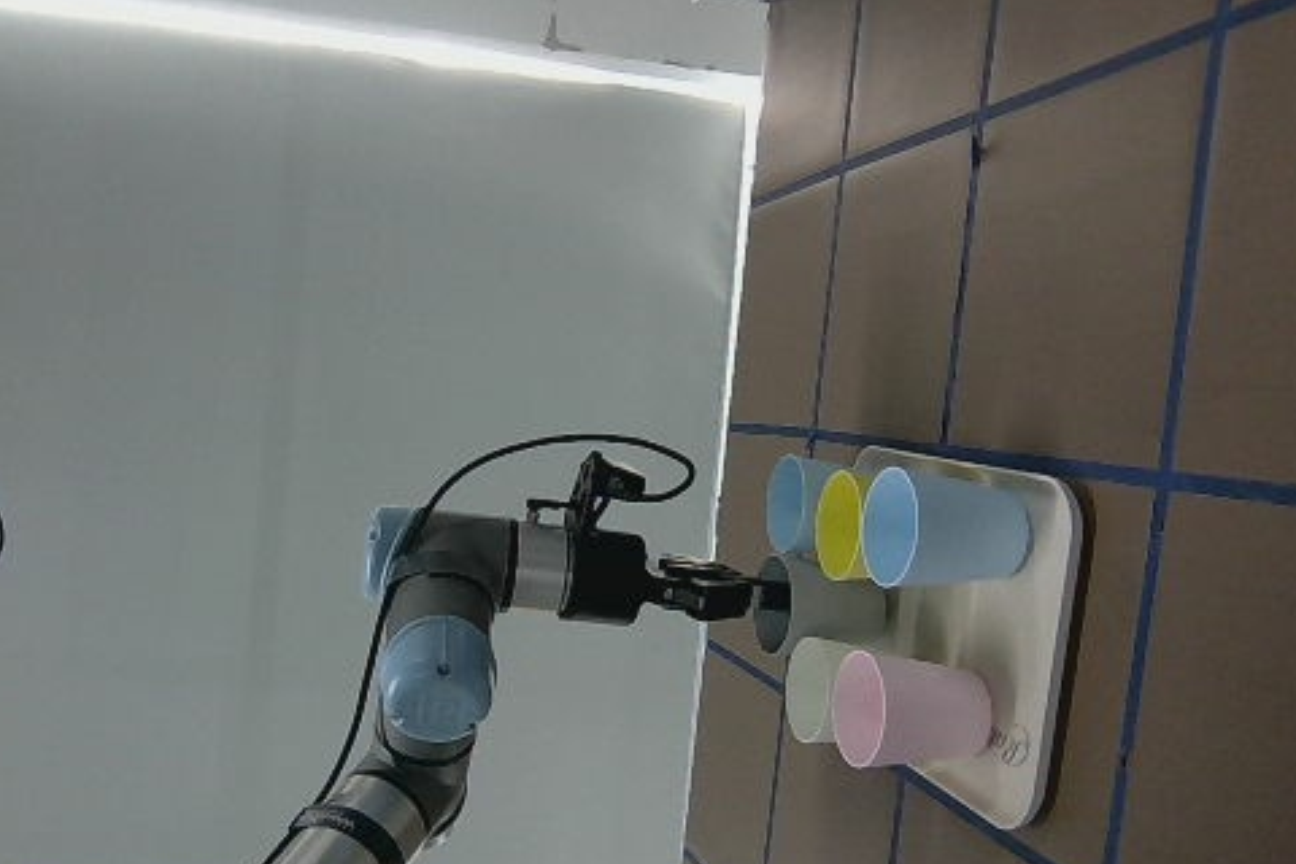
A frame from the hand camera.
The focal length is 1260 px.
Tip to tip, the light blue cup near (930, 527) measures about 100 mm.
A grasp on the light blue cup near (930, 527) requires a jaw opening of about 68 mm.
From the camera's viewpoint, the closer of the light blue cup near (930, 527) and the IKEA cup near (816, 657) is the light blue cup.
